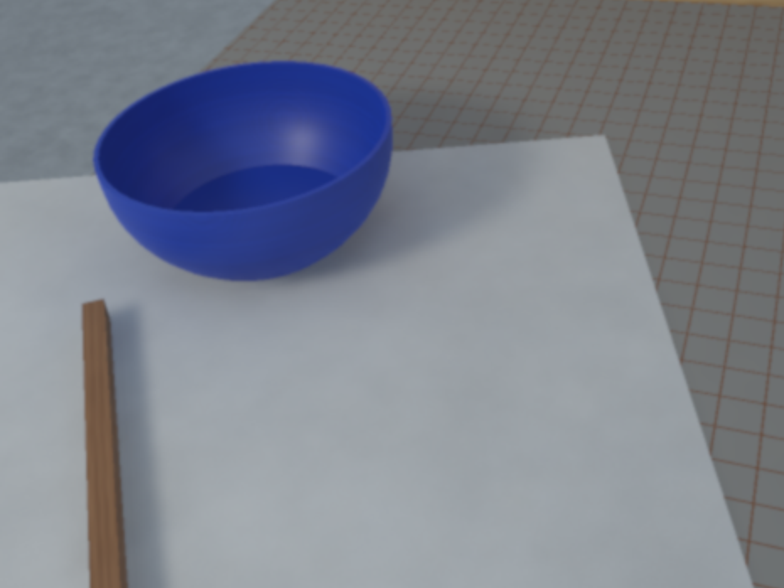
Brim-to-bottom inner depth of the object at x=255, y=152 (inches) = 2 inches
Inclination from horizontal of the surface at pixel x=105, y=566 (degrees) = 0 deg
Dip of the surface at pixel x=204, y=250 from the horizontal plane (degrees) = 77 deg
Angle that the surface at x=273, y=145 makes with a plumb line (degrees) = 38 deg
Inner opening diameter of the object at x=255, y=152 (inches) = 5 inches
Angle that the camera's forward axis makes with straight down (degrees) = 51 deg
